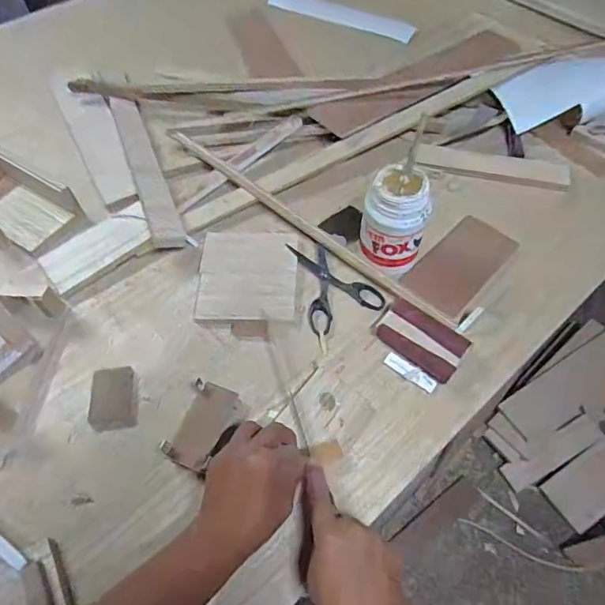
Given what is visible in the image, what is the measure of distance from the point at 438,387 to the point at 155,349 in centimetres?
33.5

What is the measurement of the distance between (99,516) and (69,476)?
54mm

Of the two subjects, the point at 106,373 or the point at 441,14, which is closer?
the point at 106,373

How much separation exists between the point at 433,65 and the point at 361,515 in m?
0.806

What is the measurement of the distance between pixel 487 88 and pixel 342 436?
0.617m

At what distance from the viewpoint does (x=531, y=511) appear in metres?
1.186

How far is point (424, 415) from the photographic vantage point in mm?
508

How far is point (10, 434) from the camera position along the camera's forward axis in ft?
1.616

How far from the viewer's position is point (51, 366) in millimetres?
537

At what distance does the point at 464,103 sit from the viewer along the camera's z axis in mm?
748

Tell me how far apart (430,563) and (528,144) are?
97.7cm

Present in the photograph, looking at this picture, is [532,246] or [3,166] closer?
[532,246]

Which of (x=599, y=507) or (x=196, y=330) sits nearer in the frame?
(x=196, y=330)

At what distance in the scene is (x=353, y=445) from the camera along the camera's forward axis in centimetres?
49.0

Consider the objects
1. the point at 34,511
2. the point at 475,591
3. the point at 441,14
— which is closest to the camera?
the point at 34,511

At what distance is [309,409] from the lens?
50.0cm

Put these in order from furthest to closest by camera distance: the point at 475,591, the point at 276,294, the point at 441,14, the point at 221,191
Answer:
the point at 475,591, the point at 441,14, the point at 221,191, the point at 276,294

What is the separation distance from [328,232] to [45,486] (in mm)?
447

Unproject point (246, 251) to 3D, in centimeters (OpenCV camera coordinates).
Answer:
(-7.6, -6.9, 62.3)

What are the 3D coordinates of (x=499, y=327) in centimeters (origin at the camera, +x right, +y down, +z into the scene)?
(24.1, 3.0, 56.5)

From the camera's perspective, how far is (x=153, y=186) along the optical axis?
0.666 meters

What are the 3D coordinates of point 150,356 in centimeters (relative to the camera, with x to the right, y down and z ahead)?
(-18.1, 6.5, 55.1)

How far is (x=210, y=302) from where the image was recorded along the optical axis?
584mm
